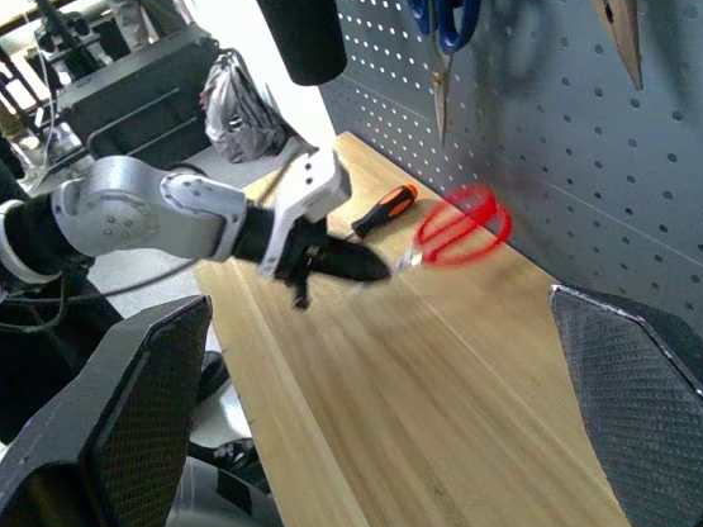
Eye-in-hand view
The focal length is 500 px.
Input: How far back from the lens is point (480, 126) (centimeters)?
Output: Roughly 43.9 cm
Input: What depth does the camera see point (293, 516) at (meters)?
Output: Roughly 0.351 m
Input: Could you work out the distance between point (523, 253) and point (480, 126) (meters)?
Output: Roughly 0.136 m
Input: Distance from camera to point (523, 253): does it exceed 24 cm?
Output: Yep
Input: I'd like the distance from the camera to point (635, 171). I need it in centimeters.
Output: Roughly 31.0 cm
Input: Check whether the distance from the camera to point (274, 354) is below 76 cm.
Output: Yep
